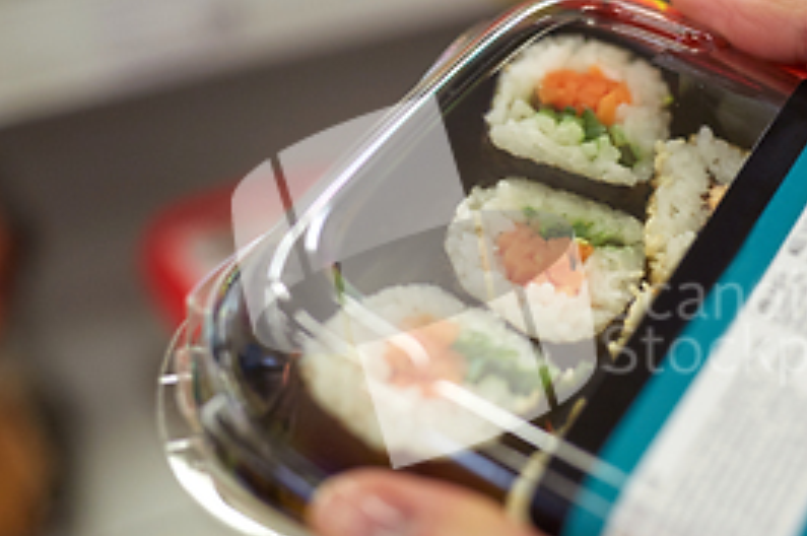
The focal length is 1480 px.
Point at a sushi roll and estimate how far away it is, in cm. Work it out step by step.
Location: (424, 373)
Edges: (303, 360), (555, 385)
Size in the image = sqrt((555 - 303)^2 + (385 - 360)^2) = 253 px
True size ≈ 4.5 cm
Distance from the camera = focal length * true size / size in the image = 1480 * 4.5 / 253 = 26.3 cm
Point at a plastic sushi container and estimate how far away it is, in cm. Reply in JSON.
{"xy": [756, 370], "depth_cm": 24.3}
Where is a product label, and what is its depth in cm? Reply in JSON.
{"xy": [796, 360], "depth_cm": 24.5}
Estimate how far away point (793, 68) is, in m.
0.306
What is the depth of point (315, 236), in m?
0.276
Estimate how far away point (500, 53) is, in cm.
30.2
